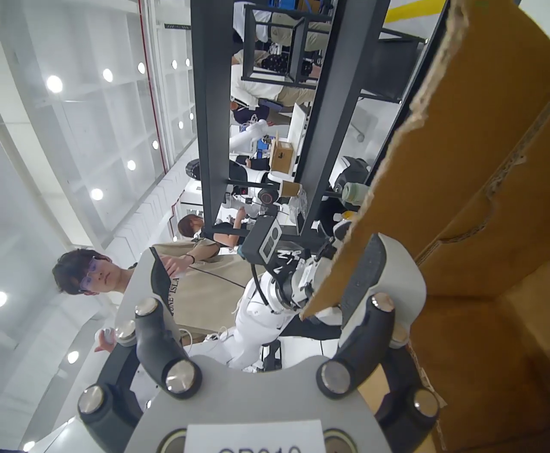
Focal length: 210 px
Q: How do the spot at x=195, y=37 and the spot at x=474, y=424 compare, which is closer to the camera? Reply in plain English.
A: Of the spot at x=195, y=37 and the spot at x=474, y=424, the lower depth value goes to the spot at x=474, y=424.
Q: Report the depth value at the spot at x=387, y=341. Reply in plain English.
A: The estimated depth of the spot at x=387, y=341 from the camera is 6.5 centimetres.
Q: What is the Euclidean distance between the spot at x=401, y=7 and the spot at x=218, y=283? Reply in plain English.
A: As the crow flies, the spot at x=401, y=7 to the spot at x=218, y=283 is 184.8 centimetres.
